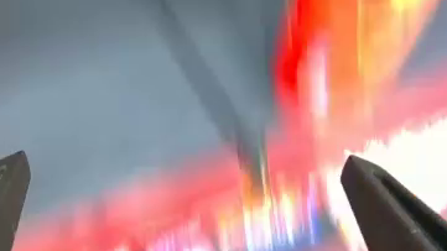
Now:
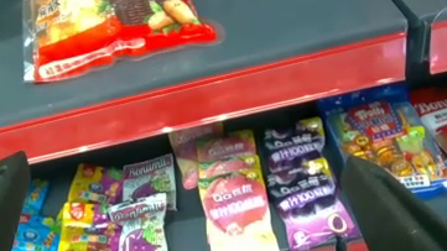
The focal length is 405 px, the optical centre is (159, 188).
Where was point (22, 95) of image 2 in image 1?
out of view
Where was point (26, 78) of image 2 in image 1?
out of view
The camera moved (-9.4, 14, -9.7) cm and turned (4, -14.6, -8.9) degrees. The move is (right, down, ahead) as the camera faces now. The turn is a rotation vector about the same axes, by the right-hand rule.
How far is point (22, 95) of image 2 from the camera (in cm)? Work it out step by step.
Match in image 1: out of view, so can't triangulate
Depth by eye ≈ 38.4 cm
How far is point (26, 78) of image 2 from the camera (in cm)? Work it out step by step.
Match in image 1: out of view, so can't triangulate
Depth by eye ≈ 39.2 cm
